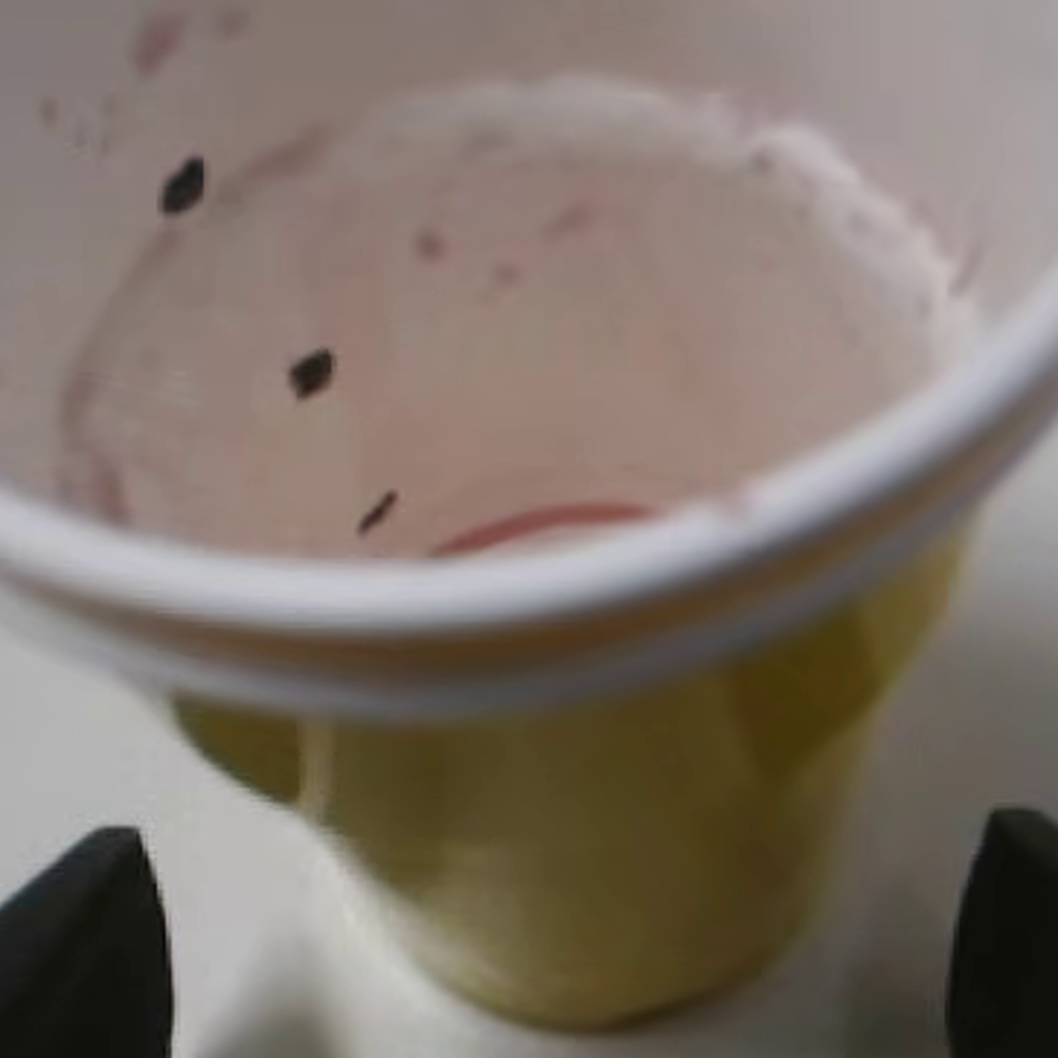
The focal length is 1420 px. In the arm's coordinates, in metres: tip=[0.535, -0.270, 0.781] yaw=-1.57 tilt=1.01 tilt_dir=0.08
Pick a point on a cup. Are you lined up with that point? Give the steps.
Cup: pixel (507, 405)
Spot straight below the gripper: (573, 963)
Offset right in the picture ≈ -0.002 m
Offset up in the picture ≈ 0.041 m
Picture right, in the arm's axes = (cos(yaw), sin(yaw)) = (cos(-1.57), sin(-1.57)) = (0.001, -1.000)
Picture up, in the arm's axes = (-sin(yaw), cos(yaw)) = (1.000, 0.001)
Move = offset right × picture right + offset up × picture up = -0.002 × (0.001, -1.000) + 0.041 × (1.000, 0.001) = (0.041, 0.002) m
Target = tip + move = (0.535, -0.270) + (0.041, 0.002) = (0.576, -0.268) m
Length of the move = √(0.041² + 0.002²) = 0.041 m
Lined up (within 0.02 m)? 0.041 ≥ 0.02, so no
